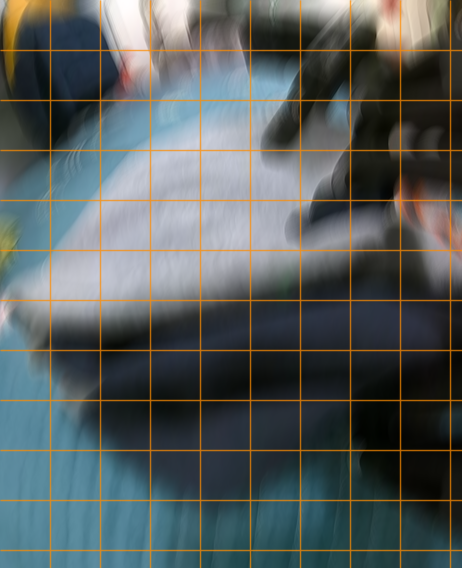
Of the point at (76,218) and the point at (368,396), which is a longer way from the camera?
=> point at (76,218)
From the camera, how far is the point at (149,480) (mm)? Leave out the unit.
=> 96
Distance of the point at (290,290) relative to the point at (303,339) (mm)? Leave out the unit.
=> 17
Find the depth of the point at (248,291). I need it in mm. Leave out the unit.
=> 78
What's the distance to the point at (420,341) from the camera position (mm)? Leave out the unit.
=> 57
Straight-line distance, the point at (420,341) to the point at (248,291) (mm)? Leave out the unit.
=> 57
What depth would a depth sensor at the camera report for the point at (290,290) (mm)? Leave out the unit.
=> 77
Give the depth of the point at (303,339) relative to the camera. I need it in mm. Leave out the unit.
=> 68
